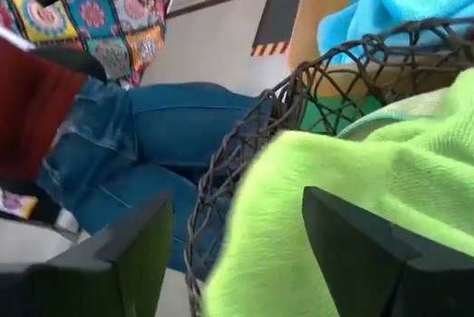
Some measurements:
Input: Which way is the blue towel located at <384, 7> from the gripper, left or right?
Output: right
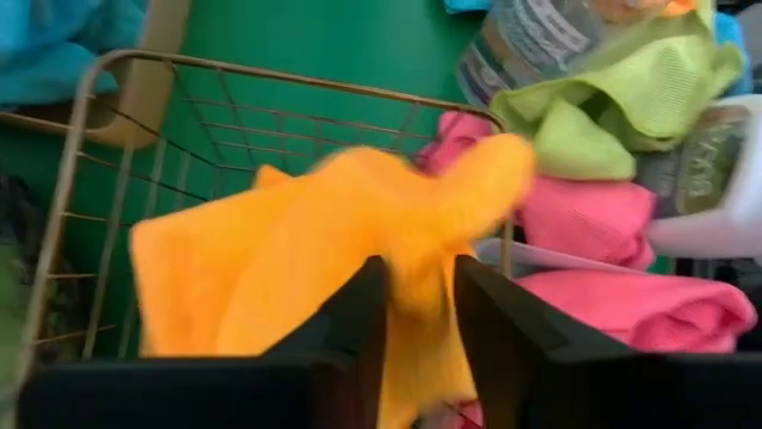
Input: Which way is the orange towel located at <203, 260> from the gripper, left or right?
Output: left
